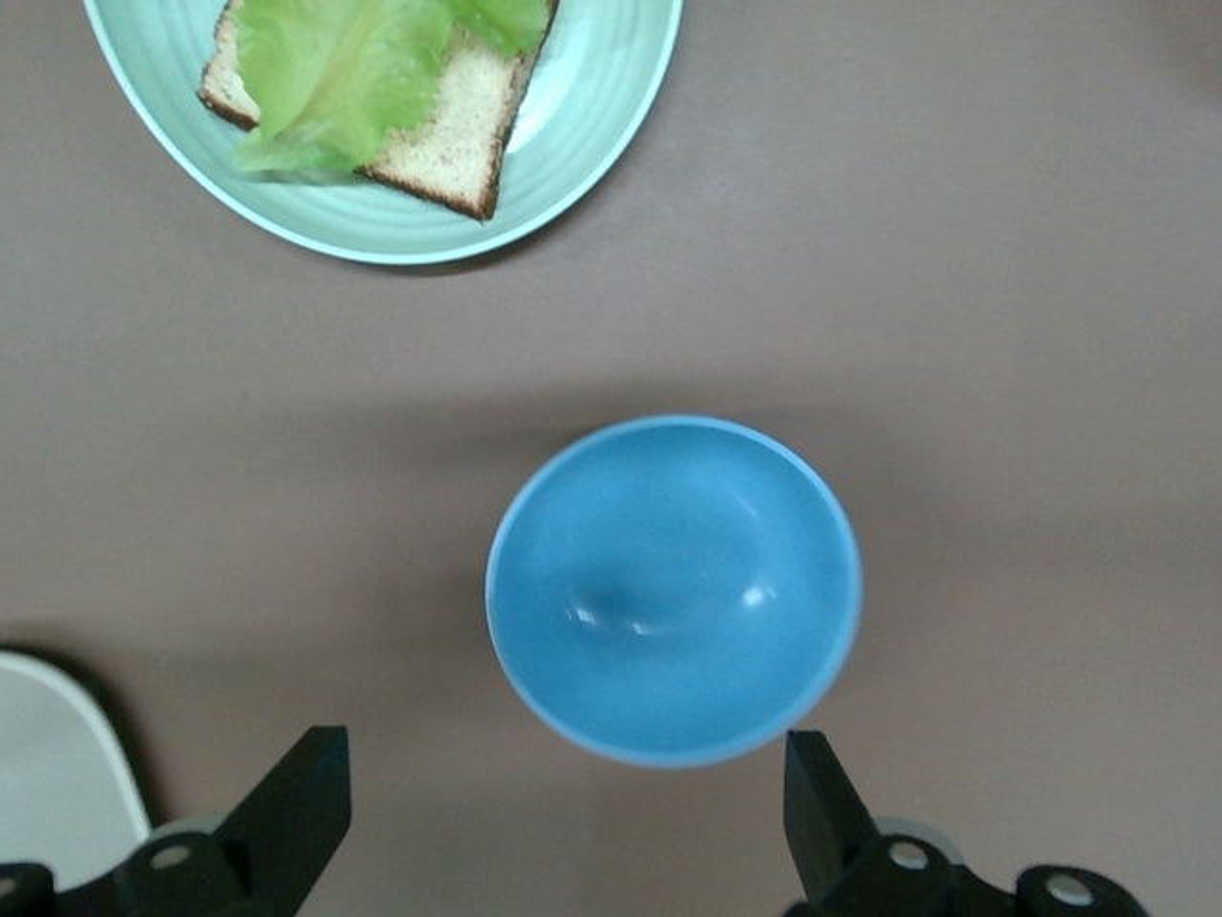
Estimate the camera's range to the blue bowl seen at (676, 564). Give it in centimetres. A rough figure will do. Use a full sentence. From the lens, the blue bowl seen at (676, 564) is about 31 centimetres away.
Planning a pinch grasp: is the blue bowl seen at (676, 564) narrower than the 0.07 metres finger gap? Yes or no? No.
